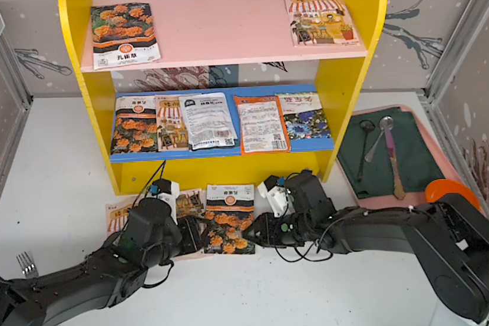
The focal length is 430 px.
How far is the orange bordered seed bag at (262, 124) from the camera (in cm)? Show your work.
Edges: (239, 127), (286, 120)
True size ≈ 10.8 cm
Size in the image = sqrt((286 - 239)^2 + (127 - 120)^2) = 48 px
Distance from the camera = focal length * true size / size in the image = 430 * 10.8 / 48 = 96.8 cm
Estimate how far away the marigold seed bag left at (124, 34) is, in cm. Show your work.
Edges: (93, 37), (156, 32)
True size ≈ 11.3 cm
Size in the image = sqrt((156 - 93)^2 + (37 - 32)^2) = 63 px
Distance from the camera = focal length * true size / size in the image = 430 * 11.3 / 63 = 77.1 cm
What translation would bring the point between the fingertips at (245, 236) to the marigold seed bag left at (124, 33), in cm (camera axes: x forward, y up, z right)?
-16.9, 40.6, -23.5
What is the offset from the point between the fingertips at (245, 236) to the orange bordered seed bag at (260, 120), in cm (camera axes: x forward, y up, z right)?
4.0, 25.4, 3.7
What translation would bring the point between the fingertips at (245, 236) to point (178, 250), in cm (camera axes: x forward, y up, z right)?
-16.5, 1.5, -13.8
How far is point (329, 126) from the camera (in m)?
0.958
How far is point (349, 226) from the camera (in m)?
0.679
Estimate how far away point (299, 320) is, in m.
0.843
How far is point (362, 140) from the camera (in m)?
1.122
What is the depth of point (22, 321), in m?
0.443
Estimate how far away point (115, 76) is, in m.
1.242
